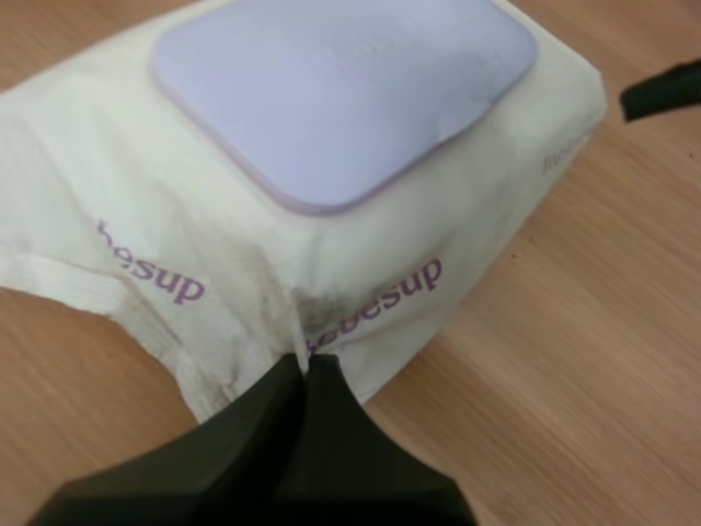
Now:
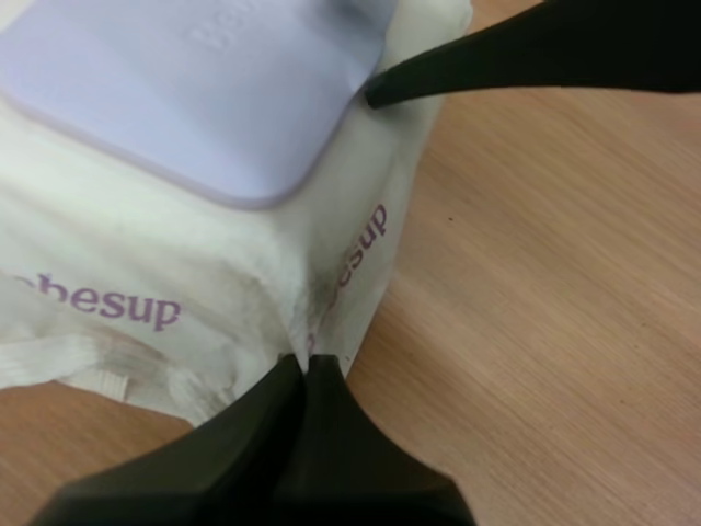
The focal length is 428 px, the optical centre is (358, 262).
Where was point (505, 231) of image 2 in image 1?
[568, 271]
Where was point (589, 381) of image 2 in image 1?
[654, 430]
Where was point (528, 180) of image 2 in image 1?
[591, 220]
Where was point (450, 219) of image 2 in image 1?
[514, 257]
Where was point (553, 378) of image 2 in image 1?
[617, 424]
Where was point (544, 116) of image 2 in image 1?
[607, 156]
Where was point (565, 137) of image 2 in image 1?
[628, 177]
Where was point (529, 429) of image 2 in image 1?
[593, 474]
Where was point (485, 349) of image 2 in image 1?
[549, 389]
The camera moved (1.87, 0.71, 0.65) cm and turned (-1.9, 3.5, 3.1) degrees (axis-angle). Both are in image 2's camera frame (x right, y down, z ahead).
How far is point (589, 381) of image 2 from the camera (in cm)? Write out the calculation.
Same point in image 1: (654, 430)
Lens distortion: small
Without the rotation = (654, 430) rotated by (1.9, -3.5, -3.1) degrees = (622, 393)
Shift in x = 622 - 589 = 33 px
Pixels from centre = 622 - 358 = 264 px
Depth = (focal length · move right - pixels from centre · move ahead) / shift = (428 · 1.87 - 264 · 0.65) / 33 = (800.36 - 171.6) / 33 = 628.76 / 33 = 19.1 cm
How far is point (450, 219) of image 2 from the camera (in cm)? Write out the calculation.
Same point in image 1: (514, 257)
Lens distortion: small
Without the rotation = (514, 257) rotated by (1.9, -3.5, -3.1) degrees = (484, 235)
Shift in x = 484 - 450 = 34 px
Pixels from centre = 484 - 358 = 126 px
Depth = (focal length · move right - pixels from centre · move ahead) / shift = (428 · 1.87 - 126 · 0.65) / 34 = (800.36 - 81.9) / 34 = 718.46 / 34 = 21.1 cm
